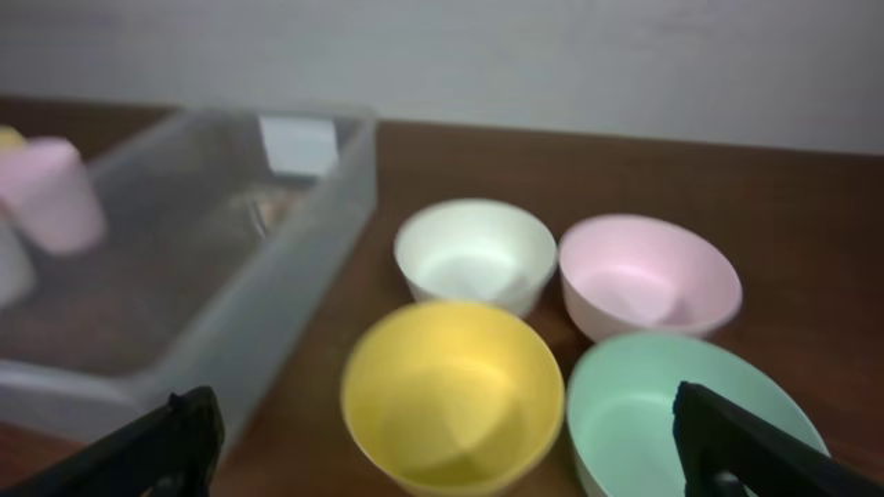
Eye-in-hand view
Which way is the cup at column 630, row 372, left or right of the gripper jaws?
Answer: right
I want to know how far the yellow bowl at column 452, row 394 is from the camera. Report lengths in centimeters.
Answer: around 29.0 cm
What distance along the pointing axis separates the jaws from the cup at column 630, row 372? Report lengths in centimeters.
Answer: around 14.8 cm
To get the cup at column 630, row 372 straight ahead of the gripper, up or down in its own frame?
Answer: down
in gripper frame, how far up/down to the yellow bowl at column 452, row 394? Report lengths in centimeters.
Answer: down: 13.6 cm
